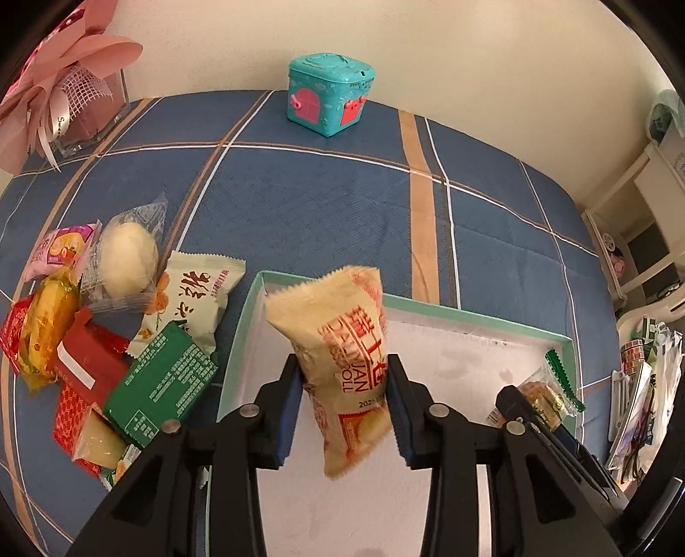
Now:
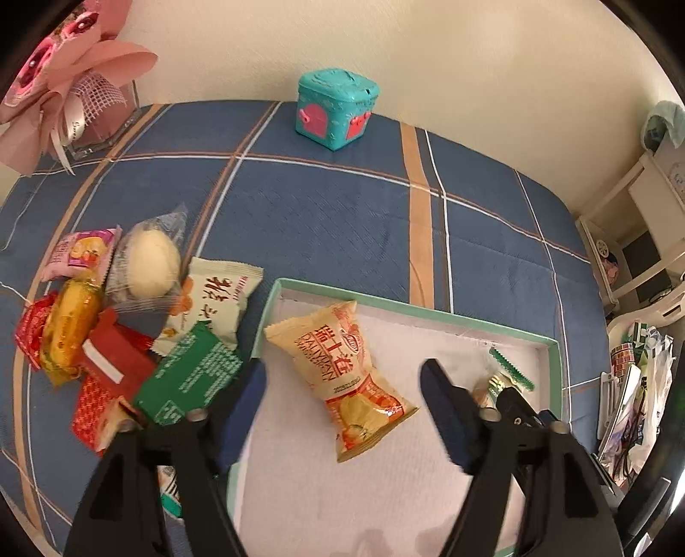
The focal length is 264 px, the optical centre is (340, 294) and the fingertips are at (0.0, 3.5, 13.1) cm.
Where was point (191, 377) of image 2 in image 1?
[161, 384]
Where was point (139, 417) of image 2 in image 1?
[113, 427]
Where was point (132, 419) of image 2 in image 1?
[108, 428]
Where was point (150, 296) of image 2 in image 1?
[124, 293]
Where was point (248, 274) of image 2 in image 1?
[229, 267]
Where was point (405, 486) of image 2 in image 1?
[406, 500]
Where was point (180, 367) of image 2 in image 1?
[149, 373]
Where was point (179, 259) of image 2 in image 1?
[156, 253]
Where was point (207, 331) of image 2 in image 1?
[181, 332]
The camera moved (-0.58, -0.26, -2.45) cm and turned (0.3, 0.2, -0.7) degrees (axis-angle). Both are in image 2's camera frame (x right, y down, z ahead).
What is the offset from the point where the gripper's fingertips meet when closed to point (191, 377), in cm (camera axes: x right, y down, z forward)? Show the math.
Match in image 1: (161, 384)
Lens distortion: too large to triangulate
Depth by eye ≈ 13.2 cm
Right of the camera ≈ -8.9 cm
Down from the camera ≈ 4.9 cm
From the fingertips = (right, down, depth) − fingertips = (-8.9, 4.9, 13.2) − (0.0, 3.5, 13.1) = (-8.9, 1.4, 0.1) cm
Would the fingertips close on that exact spot? no
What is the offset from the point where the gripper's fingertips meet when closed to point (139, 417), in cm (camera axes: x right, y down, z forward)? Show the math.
Match in image 1: (113, 427)
Lens distortion: too large to triangulate
Depth by eye ≈ 12.8 cm
Right of the camera ≈ -14.0 cm
Down from the camera ≈ 8.5 cm
From the fingertips = (right, down, depth) − fingertips = (-14.0, 8.5, 12.8) − (0.0, 3.5, 13.1) = (-14.0, 5.0, -0.3) cm
Would the fingertips close on that exact spot? no
